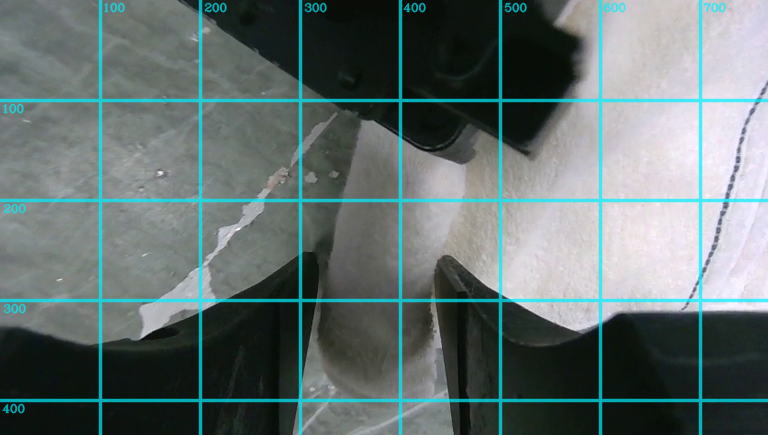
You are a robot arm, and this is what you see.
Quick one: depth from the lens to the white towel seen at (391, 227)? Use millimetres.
129
